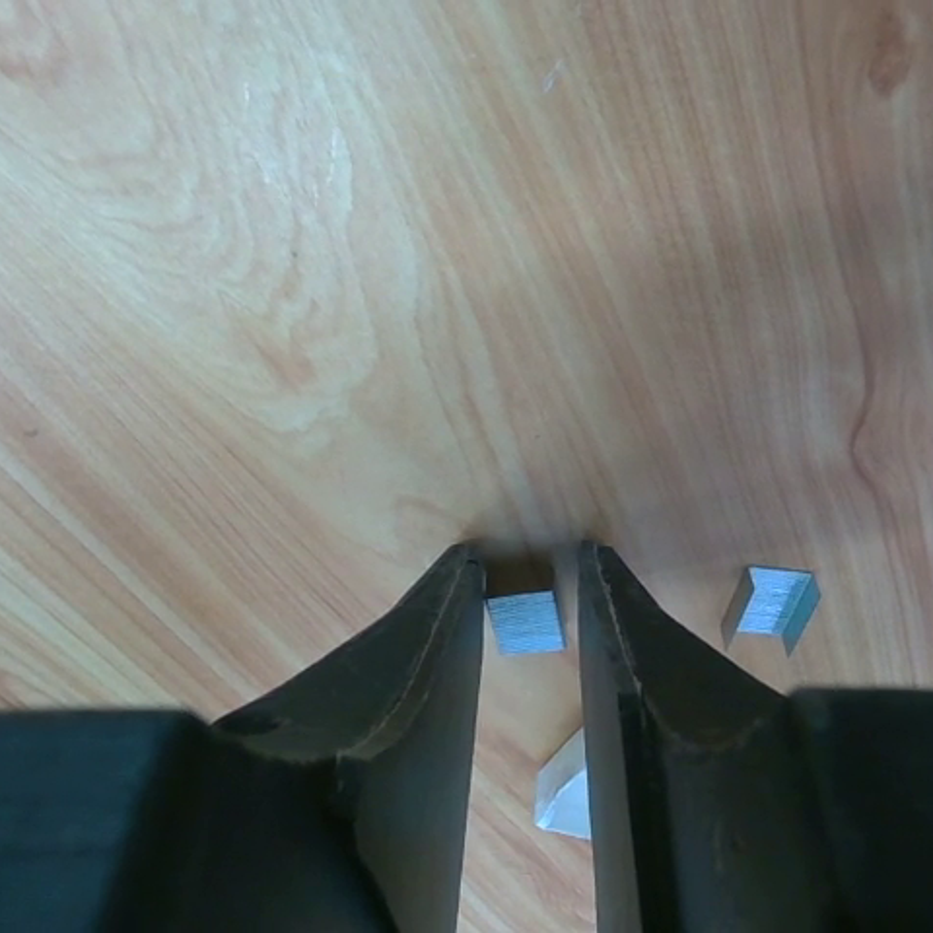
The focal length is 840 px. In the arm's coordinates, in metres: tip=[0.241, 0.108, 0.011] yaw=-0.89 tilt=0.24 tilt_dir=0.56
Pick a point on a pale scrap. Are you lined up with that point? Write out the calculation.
Pale scrap: at (564, 797)
Spot straight below the gripper: (496, 558)
Offset right in the picture ~ 0.012 m
Offset up in the picture ~ -0.063 m
Picture right, in the arm's axes = (cos(yaw), sin(yaw)) = (cos(-0.89), sin(-0.89)) = (0.629, -0.777)
Picture up, in the arm's axes = (-sin(yaw), cos(yaw)) = (0.777, 0.629)
Move = offset right * picture right + offset up * picture up = 0.012 * (0.629, -0.777) + (-0.063) * (0.777, 0.629) = (-0.041, -0.049) m
Target = tip + move = (0.241, 0.108) + (-0.041, -0.049) = (0.200, 0.059) m
Distance to move = sqrt((-0.041)**2 + (-0.049)**2) = 0.064 m
Lined up (within 0.02 m)? 0.064 >= 0.02, so no
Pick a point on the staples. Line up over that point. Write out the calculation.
Staples: at (525, 624)
Spot straight below the gripper: (496, 558)
Offset right in the picture ~ 0.004 m
Offset up in the picture ~ -0.015 m
Picture right, in the arm's axes = (cos(yaw), sin(yaw)) = (cos(-0.89), sin(-0.89)) = (0.629, -0.777)
Picture up, in the arm's axes = (-sin(yaw), cos(yaw)) = (0.777, 0.629)
Move = offset right * picture right + offset up * picture up = 0.004 * (0.629, -0.777) + (-0.015) * (0.777, 0.629) = (-0.009, -0.013) m
Target = tip + move = (0.241, 0.108) + (-0.009, -0.013) = (0.232, 0.095) m
Distance to move = sqrt((-0.009)**2 + (-0.013)**2) = 0.016 m
Lined up before moving (within 0.02 m)? 0.016 < 0.02, so yes
